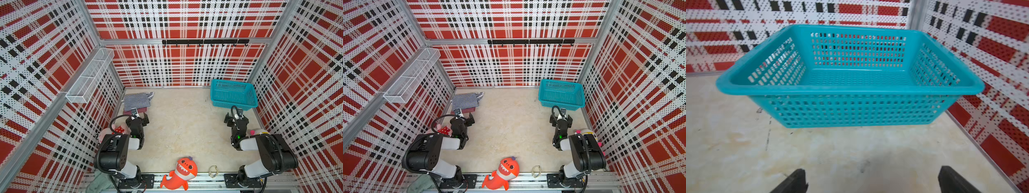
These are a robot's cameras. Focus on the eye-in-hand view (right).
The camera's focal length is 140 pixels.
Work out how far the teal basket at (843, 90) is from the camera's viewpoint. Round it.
Estimated at 18 centimetres.
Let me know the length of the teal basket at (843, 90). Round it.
Maybe 35 centimetres.
